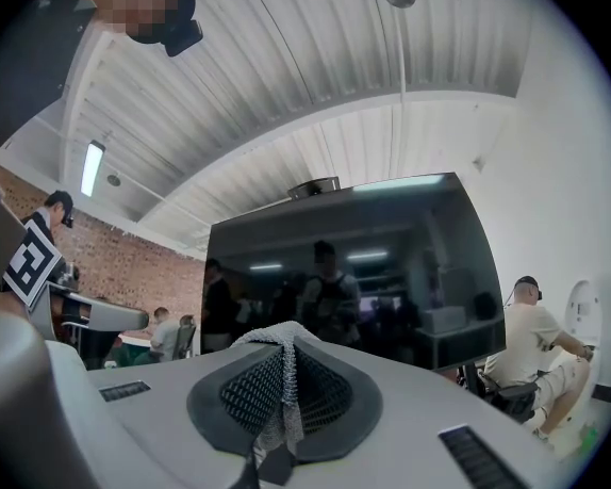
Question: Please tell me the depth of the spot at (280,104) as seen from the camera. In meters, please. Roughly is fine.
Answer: approximately 1.25 meters

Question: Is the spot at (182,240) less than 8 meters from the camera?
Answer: yes

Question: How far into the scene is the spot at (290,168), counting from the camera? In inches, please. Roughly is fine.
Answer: approximately 78 inches

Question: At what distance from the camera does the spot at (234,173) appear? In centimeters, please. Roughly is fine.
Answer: approximately 194 centimeters

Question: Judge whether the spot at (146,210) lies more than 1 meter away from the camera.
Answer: yes

